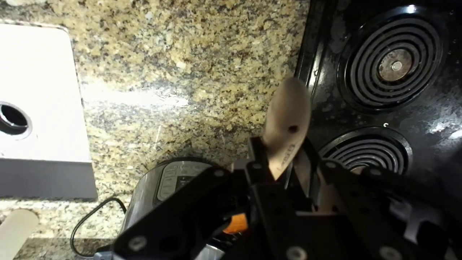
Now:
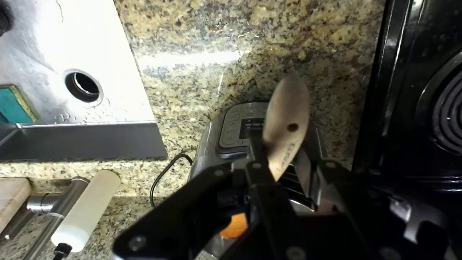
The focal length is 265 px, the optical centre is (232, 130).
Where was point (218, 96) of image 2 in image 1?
[157, 150]
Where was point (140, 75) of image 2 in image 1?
[86, 124]
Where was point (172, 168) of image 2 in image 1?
[100, 210]
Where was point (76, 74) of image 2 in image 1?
[2, 106]
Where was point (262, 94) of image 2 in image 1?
[195, 153]
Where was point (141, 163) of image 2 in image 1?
[67, 204]
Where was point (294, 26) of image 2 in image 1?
[225, 106]
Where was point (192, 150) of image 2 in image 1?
[124, 194]
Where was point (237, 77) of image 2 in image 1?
[176, 137]
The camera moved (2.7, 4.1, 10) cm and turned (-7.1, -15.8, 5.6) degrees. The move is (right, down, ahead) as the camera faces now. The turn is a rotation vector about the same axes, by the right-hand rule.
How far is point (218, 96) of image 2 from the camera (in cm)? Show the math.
In image 1: (157, 150)
Lens distortion: small
With the camera's turn undone = (157, 150) rotated by (7.1, 15.8, -5.6) degrees = (233, 120)
Parallax in y = 120 - 96 = 24 px
Pixels from centre = 120 - 130 = -10 px
Depth = (focal length * move down - pixels from centre * move ahead) / parallax = (265 * 4.1 - (-10) * 10) / 24 = (1086.5 - (-100)) / 24 = 1186.5 / 24 = 49.4 cm
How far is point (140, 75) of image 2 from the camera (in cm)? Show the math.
In image 1: (86, 124)
Lens distortion: small
With the camera's turn undone = (86, 124) rotated by (7.1, 15.8, -5.6) degrees = (168, 103)
Parallax in x = 168 - 140 = 28 px
Pixels from centre = 168 - 232 = -64 px
Depth = (focal length * move right - pixels from centre * move ahead) / parallax = (265 * 2.7 - (-64) * 10) / 28 = (715.5 - (-640)) / 28 = 1355.5 / 28 = 48.4 cm
